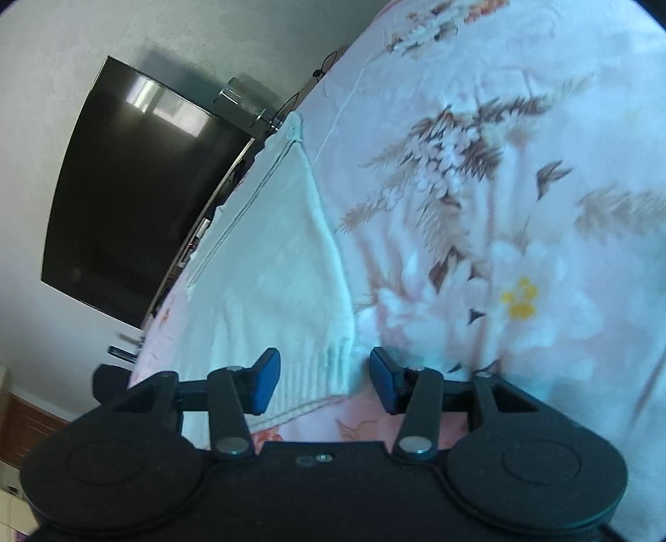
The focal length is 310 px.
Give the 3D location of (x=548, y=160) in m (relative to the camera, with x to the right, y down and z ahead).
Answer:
(0.100, -0.052, 0.104)

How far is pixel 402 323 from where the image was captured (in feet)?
0.475

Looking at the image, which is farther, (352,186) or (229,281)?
(229,281)

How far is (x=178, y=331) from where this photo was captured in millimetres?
534

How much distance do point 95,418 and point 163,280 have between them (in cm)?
132.5

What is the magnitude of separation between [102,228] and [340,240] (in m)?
1.184

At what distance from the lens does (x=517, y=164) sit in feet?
0.391

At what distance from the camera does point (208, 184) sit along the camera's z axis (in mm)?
1015

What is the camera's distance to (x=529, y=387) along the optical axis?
80 mm

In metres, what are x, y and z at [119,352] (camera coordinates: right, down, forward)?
(-1.203, 0.427, 1.550)

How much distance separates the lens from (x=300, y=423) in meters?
0.176

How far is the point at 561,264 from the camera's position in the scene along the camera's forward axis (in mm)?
85

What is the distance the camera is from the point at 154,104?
0.781 metres

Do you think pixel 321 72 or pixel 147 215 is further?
pixel 147 215

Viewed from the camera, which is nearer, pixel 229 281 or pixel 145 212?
pixel 229 281

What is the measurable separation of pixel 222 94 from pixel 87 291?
104.3 centimetres

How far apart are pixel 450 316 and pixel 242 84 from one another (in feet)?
3.642

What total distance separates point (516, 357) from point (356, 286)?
0.370ft

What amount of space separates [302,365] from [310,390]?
0.023m

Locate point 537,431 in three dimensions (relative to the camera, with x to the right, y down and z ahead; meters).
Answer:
(0.048, 0.033, 0.051)

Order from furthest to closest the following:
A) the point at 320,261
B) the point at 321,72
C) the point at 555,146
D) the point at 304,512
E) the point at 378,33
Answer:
the point at 321,72
the point at 378,33
the point at 320,261
the point at 555,146
the point at 304,512

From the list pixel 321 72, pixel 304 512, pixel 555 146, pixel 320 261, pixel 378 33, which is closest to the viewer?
pixel 304 512

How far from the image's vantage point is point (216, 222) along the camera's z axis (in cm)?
61.6
